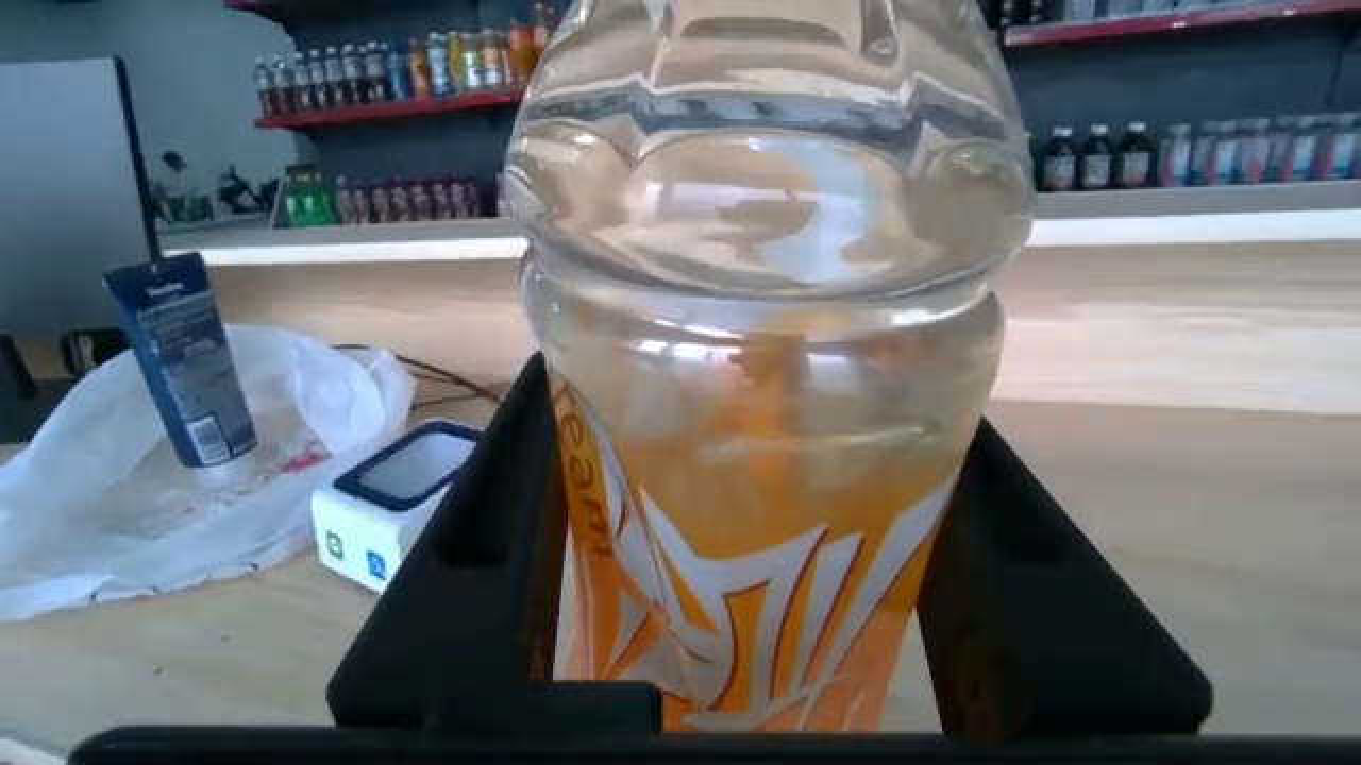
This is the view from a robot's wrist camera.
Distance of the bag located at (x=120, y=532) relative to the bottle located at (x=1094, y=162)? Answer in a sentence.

My estimate is 78.7 inches.

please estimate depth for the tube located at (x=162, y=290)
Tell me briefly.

Roughly 21.3 inches from the viewpoint.

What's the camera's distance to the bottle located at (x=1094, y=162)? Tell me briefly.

About 67.9 inches from the camera.

